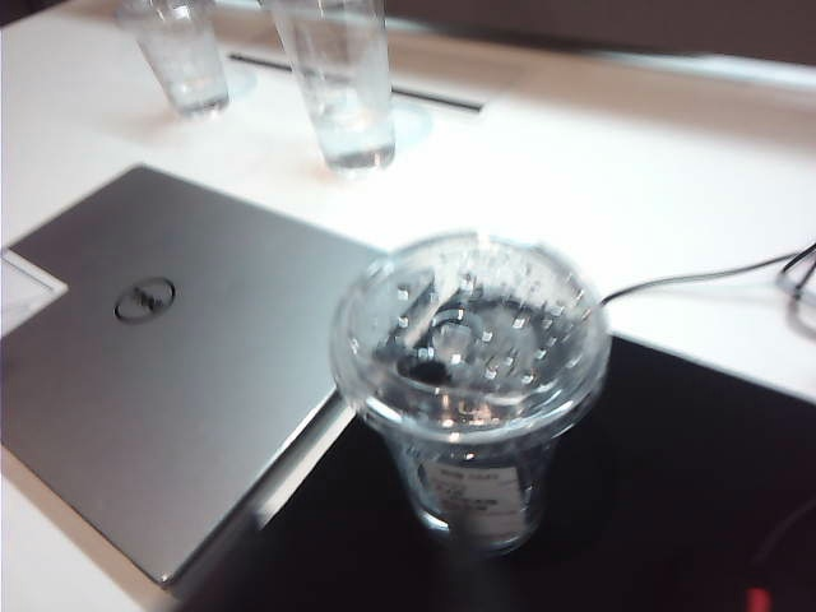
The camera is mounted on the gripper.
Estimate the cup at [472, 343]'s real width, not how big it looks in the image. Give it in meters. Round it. 0.09 meters
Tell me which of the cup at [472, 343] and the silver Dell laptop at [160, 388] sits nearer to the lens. The cup
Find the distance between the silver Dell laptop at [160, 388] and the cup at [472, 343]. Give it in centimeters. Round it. 23 centimeters
